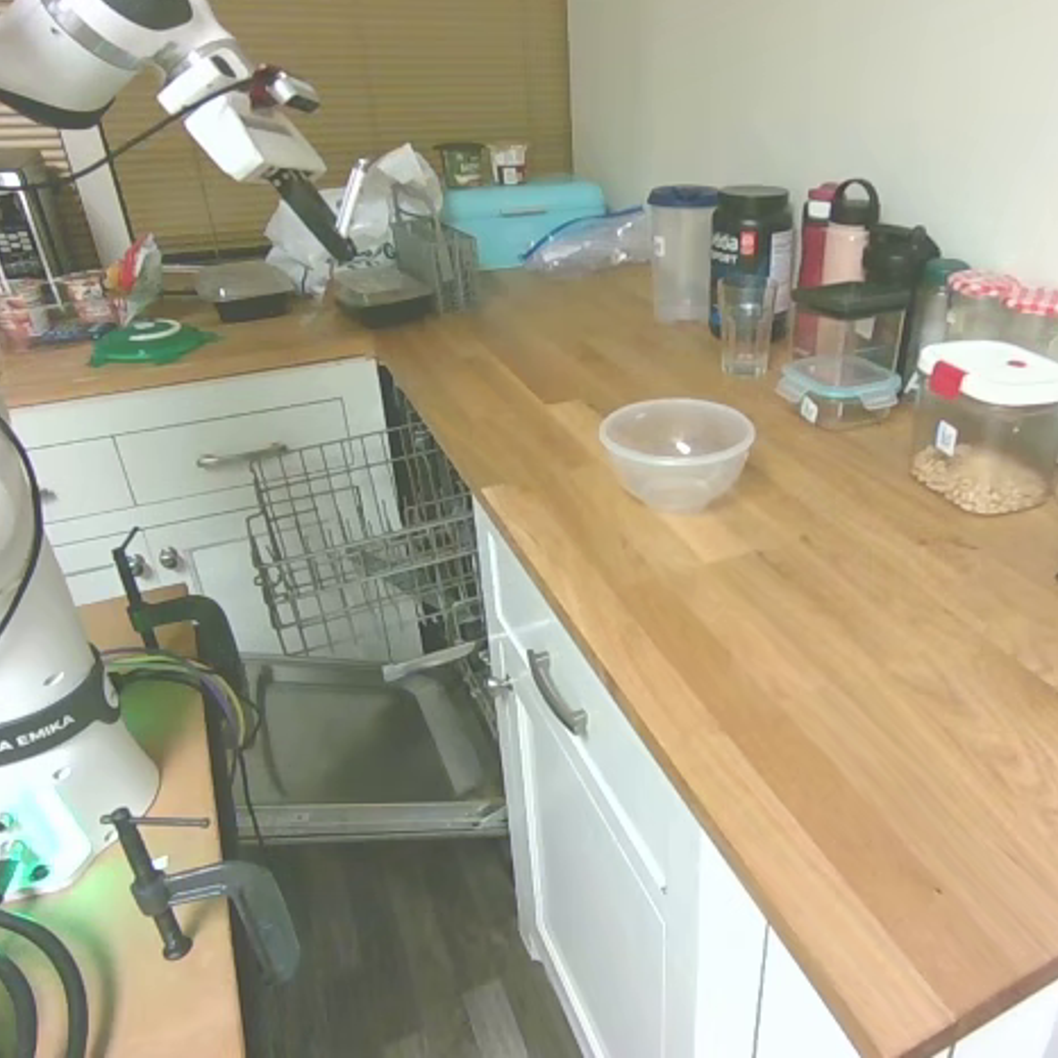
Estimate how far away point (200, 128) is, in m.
0.814
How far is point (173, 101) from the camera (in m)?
0.814
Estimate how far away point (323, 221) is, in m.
0.919
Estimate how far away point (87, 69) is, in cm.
78.3
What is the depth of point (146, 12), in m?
0.766
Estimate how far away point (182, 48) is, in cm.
83.8
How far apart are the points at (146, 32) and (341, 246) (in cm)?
24.0
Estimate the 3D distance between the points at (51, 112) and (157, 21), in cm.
13.3
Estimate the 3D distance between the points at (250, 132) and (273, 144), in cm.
3.8
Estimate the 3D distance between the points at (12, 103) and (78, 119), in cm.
5.2
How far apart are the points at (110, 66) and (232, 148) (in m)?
0.118
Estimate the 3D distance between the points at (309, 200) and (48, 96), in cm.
22.8
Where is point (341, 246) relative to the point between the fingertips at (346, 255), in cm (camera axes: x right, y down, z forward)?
-0.1, -0.6, -1.2
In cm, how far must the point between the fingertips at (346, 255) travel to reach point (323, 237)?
2.9
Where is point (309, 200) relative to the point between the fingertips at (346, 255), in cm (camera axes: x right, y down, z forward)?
-2.5, -4.6, -3.6
